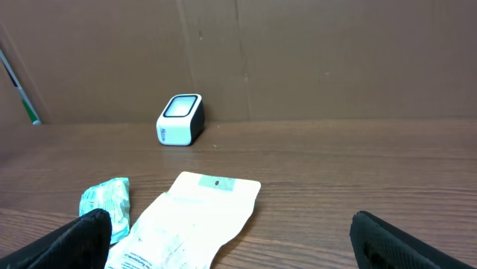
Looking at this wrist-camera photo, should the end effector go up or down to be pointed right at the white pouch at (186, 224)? Down.
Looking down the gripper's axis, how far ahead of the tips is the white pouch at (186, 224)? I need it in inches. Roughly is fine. 6 inches.
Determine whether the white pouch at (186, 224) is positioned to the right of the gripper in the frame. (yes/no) No.
